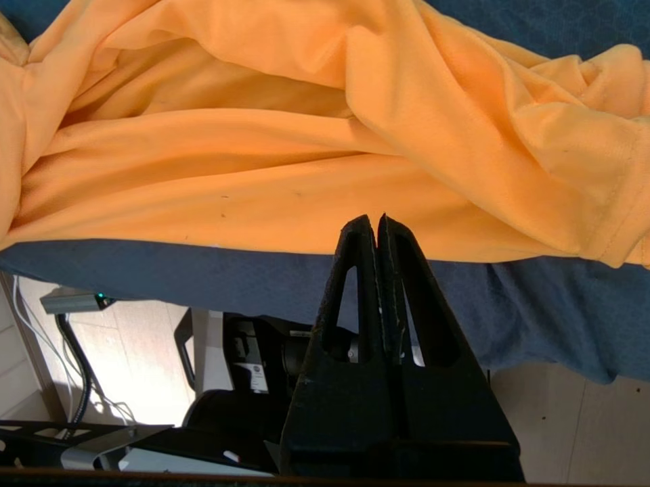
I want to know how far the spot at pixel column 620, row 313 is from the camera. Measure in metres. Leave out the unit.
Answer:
0.224
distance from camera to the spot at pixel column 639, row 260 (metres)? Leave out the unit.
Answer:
0.182
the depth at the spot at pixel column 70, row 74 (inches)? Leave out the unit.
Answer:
10.2
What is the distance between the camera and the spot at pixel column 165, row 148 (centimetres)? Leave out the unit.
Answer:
27.0
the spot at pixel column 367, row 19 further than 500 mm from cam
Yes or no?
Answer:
No
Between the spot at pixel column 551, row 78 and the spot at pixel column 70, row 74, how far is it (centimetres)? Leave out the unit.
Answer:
25.8
